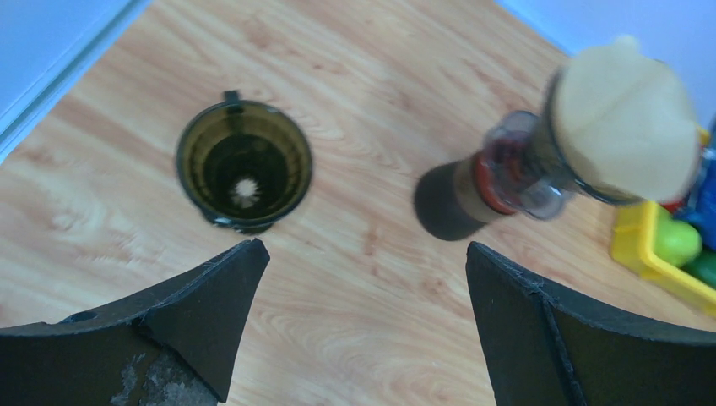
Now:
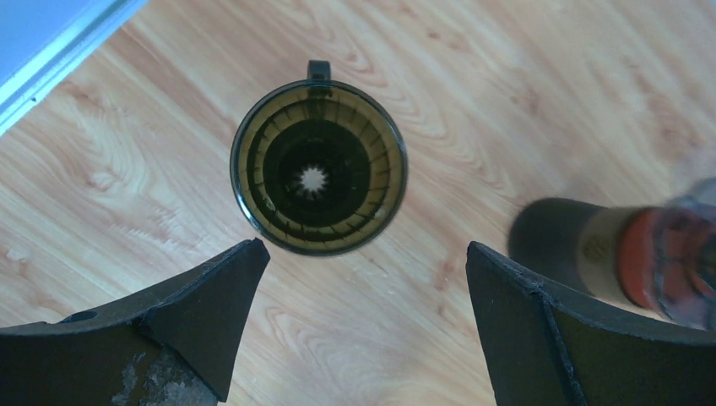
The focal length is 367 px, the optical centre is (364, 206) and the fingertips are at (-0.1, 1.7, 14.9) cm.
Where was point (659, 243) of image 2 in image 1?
[491, 161]
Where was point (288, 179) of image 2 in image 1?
[225, 190]
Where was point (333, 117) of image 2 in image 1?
[250, 130]
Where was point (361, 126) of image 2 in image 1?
[272, 131]
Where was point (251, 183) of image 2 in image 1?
[202, 197]
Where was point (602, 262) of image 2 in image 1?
[469, 190]
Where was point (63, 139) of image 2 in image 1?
[23, 195]
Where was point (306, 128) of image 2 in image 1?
[231, 143]
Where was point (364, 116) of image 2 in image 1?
[272, 122]
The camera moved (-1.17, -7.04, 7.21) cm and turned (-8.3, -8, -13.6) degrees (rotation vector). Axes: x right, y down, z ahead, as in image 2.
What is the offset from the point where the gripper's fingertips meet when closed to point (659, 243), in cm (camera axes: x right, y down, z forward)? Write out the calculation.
Same point in image 1: (491, 161)
Lens distortion: small
Without the rotation = (491, 161) rotated by (8.3, 8, 13.6) degrees = (570, 142)
Parallax in y = 142 - 243 = -101 px
Pixels from centre = 142 - 206 = -64 px
Depth = (focal length * move down - pixels from centre * move ahead) / parallax = (367 * (-7.04) - (-64) * 7.21) / (-101) = (-2583.68 - (-461.44)) / (-101) = -2122.24 / (-101) = 21.0 cm
Right of the camera ≈ 17.1 cm
Down from the camera ≈ 2.1 cm
From the fingertips = (right, down, depth) - fingertips = (17.1, 2.1, 21.0) - (-0.1, 1.7, 14.9) = (17.2, 0.4, 6.1) cm
Between the fingers? no
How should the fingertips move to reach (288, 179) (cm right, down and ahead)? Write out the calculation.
Same point in image 1: (225, 190)
Lens distortion: small
Without the rotation = (225, 190) rotated by (8.3, 8, 13.6) degrees = (292, 112)
Parallax in y = 112 - 179 = -67 px
Pixels from centre = 112 - 206 = -94 px
Depth = (focal length * move down - pixels from centre * move ahead) / parallax = (367 * (-7.04) - (-94) * 7.21) / (-67) = (-2583.68 - (-677.74)) / (-67) = -1905.94 / (-67) = 28.4 cm
Right of the camera = (x - centre x) * depth / focal length = (288 - 364) * 28.4 / 367 = -5.9 cm
Down from the camera = (y - centre y) * depth / focal length = (179 - 206) * 28.4 / 367 = -2.1 cm
From the fingertips = (right, down, depth) - fingertips = (-5.9, -2.1, 28.4) - (-0.1, 1.7, 14.9) = (-5.8, -3.8, 13.5) cm
Between the fingers? no
